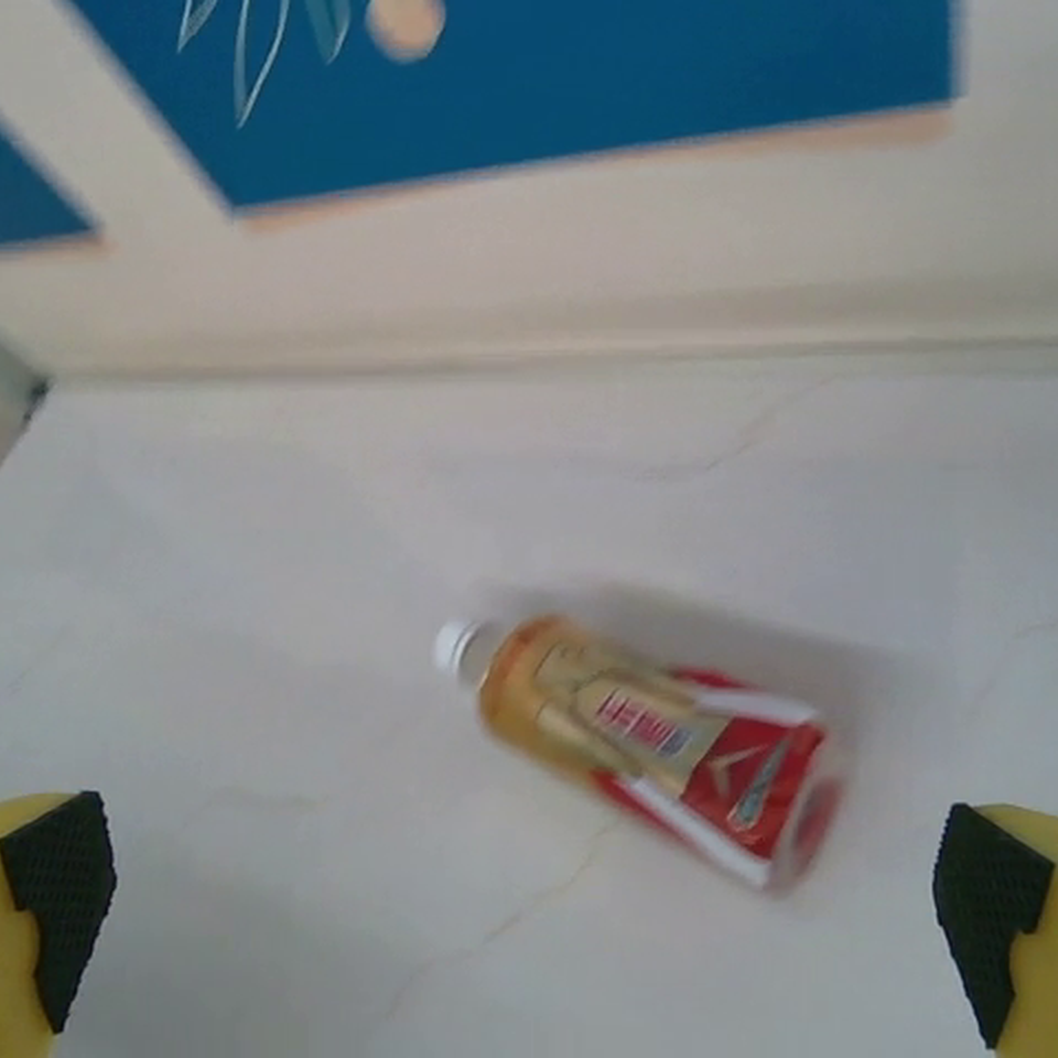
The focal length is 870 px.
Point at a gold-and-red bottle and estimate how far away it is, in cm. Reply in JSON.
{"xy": [719, 761], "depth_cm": 31.2}
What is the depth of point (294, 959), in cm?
40.2
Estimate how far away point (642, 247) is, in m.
0.46
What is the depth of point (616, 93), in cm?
39.1
